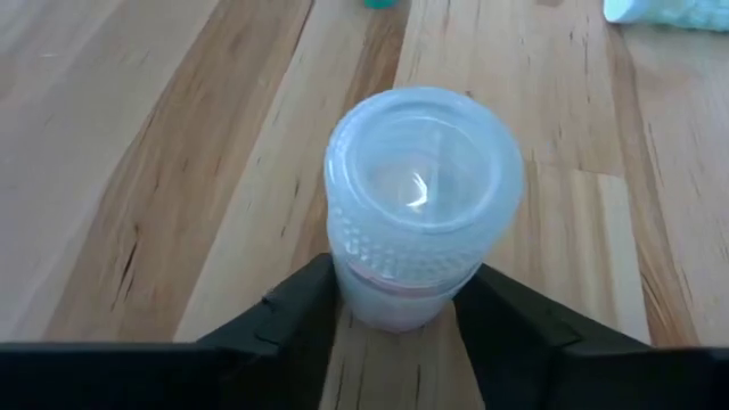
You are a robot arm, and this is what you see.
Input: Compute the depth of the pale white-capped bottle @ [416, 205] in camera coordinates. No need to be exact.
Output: 6 centimeters.
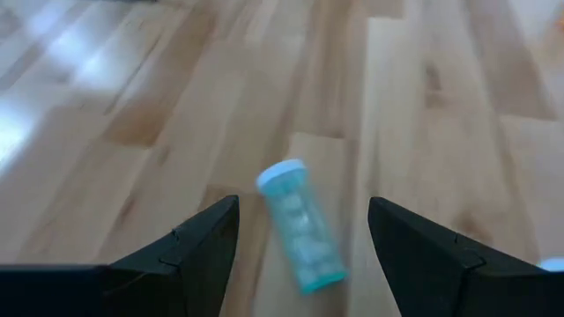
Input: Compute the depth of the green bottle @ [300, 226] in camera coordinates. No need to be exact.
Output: 14 centimeters.
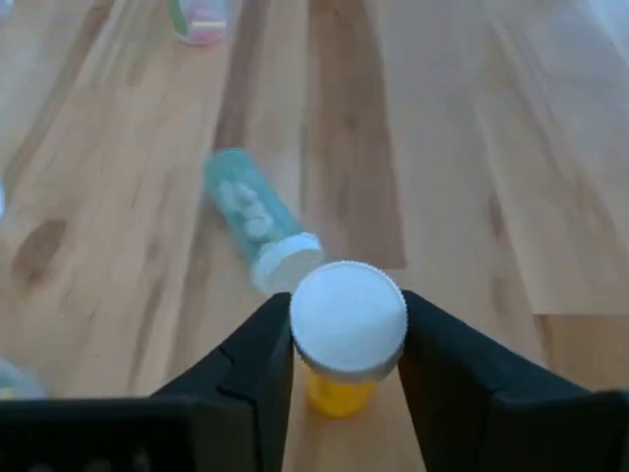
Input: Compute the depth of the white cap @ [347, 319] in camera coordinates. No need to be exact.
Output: 9 centimeters.
